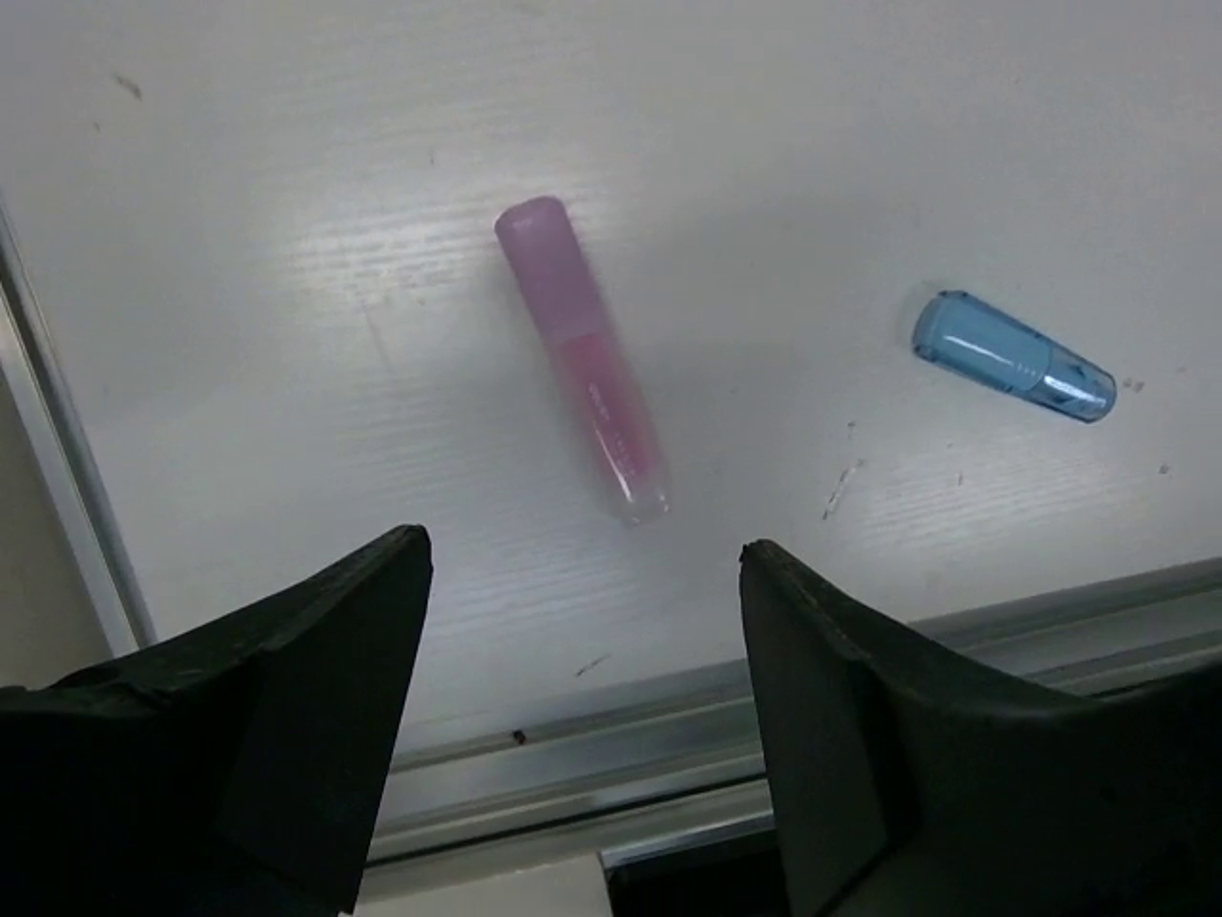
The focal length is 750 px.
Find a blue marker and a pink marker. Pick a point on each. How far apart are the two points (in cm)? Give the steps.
Blue marker: pixel (1012, 358), depth: about 27.4 cm
Pink marker: pixel (585, 384), depth: about 25.7 cm
Gap in the image plane: about 15.7 cm
Depth gap = 27.4 - 25.7 = 1.7 cm
Straight-line distance = sqrt(gap in the image plane^2 + depth gap^2) = sqrt(15.7^2 + 1.7^2) = 15.8 cm
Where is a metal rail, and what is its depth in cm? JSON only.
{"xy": [711, 736], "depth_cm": 32.0}
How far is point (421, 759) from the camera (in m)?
0.31
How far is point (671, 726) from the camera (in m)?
0.31
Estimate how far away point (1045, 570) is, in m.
0.31
